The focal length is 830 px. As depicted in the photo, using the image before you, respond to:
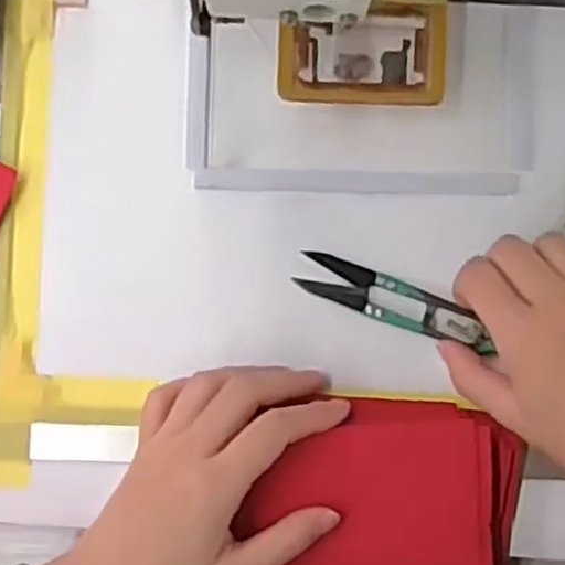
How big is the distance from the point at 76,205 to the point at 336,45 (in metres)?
0.15

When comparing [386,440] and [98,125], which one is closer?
[386,440]

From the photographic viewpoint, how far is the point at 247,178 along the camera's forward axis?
0.43 m

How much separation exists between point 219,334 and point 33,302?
0.310 ft

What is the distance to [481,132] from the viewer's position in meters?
0.43

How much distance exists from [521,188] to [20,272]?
0.837 feet

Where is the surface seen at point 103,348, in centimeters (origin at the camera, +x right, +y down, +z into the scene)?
(-8.9, 3.4, 42.2)

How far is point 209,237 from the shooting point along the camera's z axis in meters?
0.43

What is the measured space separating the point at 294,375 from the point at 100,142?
0.15 meters

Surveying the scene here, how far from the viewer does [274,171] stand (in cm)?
43.2

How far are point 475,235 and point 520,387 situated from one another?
0.09 metres

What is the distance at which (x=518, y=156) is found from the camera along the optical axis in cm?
42.1

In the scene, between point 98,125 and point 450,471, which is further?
point 98,125

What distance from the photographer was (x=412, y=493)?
1.234ft

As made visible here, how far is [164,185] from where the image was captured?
0.43 meters

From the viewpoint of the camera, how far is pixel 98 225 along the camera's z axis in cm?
42.9

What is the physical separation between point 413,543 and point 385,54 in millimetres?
245

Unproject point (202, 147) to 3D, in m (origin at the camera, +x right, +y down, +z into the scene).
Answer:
(-0.039, -0.066, 0.435)

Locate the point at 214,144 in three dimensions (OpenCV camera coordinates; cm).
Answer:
(-3.3, -6.8, 43.5)

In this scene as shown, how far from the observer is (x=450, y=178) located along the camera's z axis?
0.42m

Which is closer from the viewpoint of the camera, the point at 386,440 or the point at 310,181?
the point at 386,440
